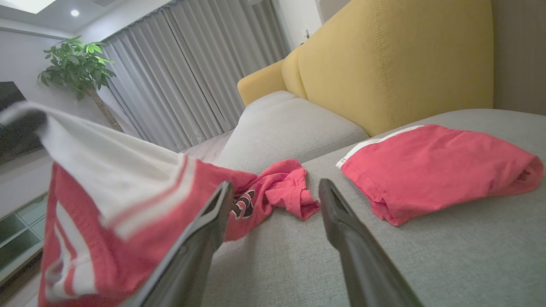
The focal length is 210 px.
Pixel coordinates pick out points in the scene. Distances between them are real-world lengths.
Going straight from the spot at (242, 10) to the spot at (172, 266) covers 3845mm.
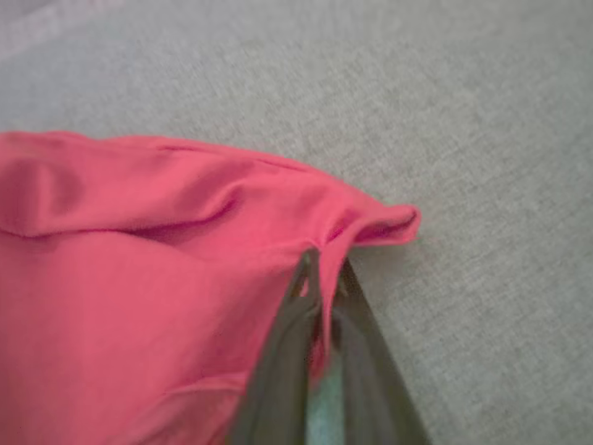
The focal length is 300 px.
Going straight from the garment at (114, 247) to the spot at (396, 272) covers 107mm.
